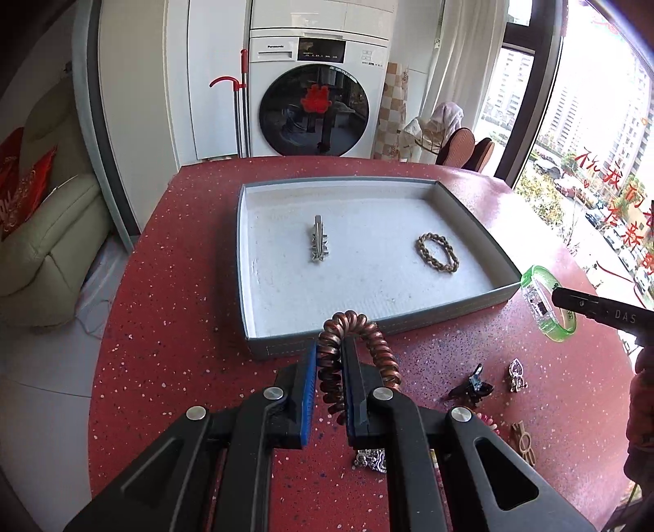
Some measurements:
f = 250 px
farthest of point <294, 279> and point <232, 336> - Point <294, 279>
point <235, 95> range from camera - 64.9 cm
lens-to-point <520, 129> distance - 68.1 cm
